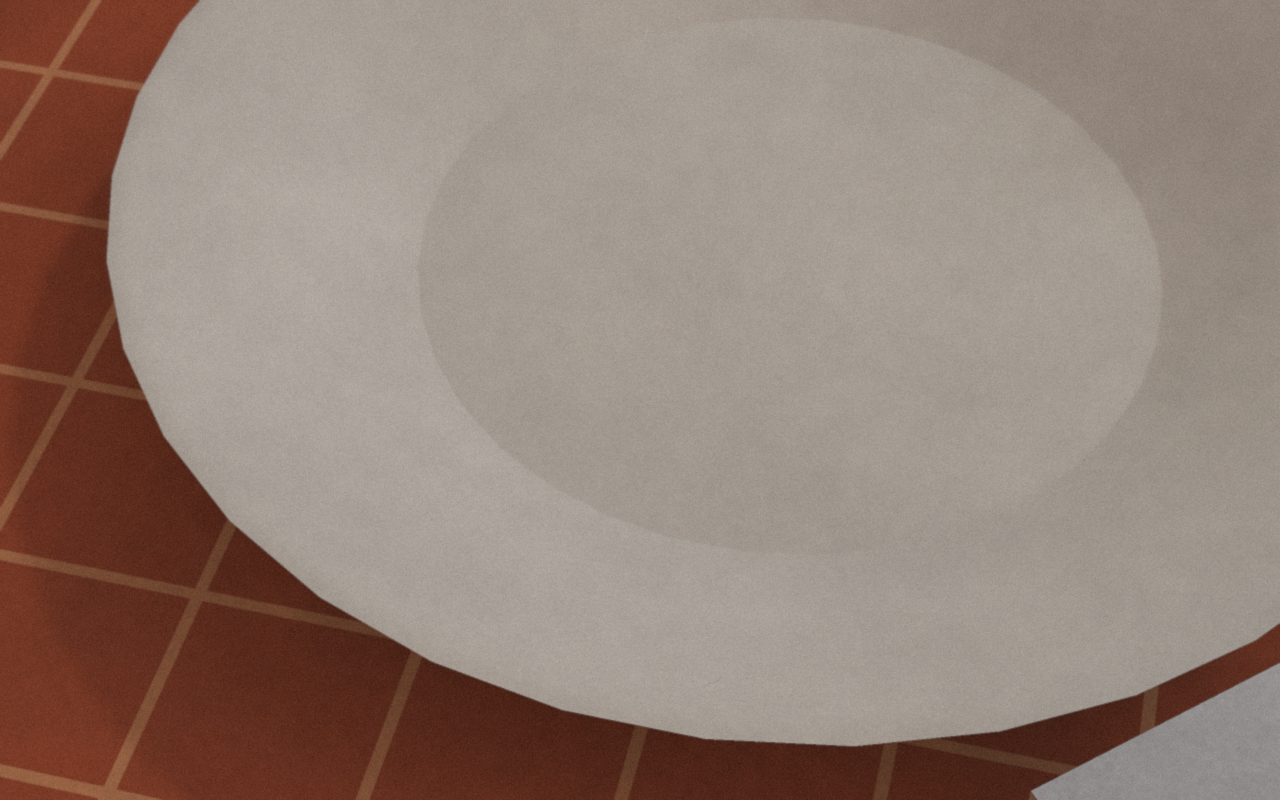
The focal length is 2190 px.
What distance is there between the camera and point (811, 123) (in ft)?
1.172

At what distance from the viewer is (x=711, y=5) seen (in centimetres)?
37.5

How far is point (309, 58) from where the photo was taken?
35.0 centimetres

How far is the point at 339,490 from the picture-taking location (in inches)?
11.51

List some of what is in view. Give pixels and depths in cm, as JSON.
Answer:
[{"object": "plate", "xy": [732, 341], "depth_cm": 32.6}]

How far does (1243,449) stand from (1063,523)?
0.027 m

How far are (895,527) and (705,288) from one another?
0.052 m

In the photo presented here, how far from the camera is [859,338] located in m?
0.326

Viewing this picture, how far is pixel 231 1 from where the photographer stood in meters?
0.348

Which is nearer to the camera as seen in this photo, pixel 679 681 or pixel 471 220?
pixel 679 681

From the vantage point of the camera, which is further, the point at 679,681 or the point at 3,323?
the point at 3,323

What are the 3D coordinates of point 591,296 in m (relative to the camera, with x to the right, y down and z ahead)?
(-0.007, -0.016, 0.333)

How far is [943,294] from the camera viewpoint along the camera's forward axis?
0.332m

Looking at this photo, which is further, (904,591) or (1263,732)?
(904,591)

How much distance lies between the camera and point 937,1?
0.373m

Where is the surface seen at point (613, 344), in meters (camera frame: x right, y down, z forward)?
(-0.004, -0.008, 0.326)

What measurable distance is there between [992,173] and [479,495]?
0.104 m

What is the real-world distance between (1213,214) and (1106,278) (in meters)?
0.020
